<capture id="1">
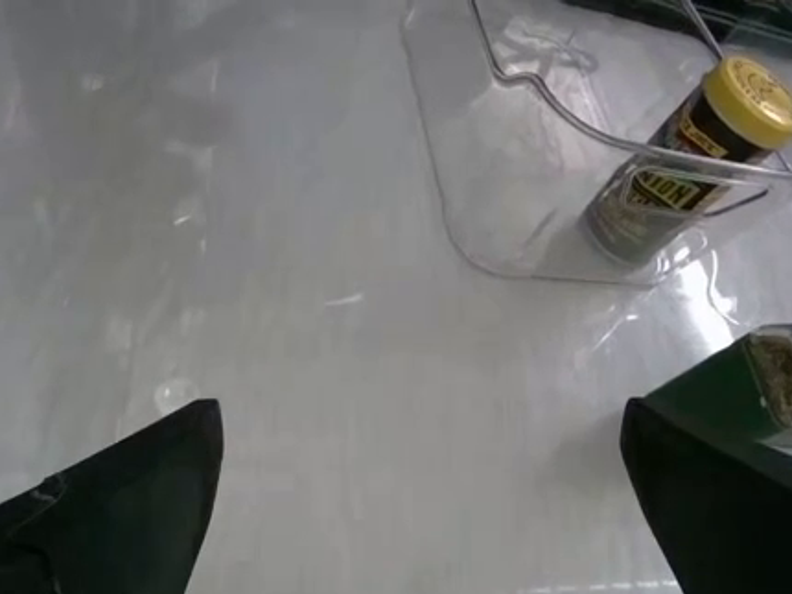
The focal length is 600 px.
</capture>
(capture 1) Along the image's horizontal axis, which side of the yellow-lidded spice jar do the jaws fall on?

Left.

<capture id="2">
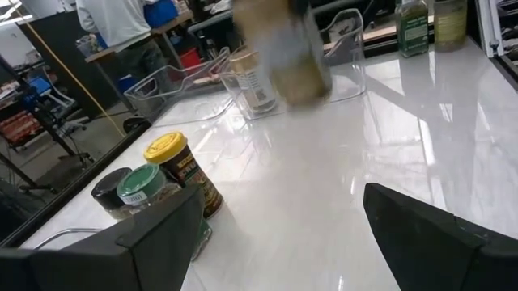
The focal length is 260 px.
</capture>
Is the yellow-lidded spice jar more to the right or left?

Left.

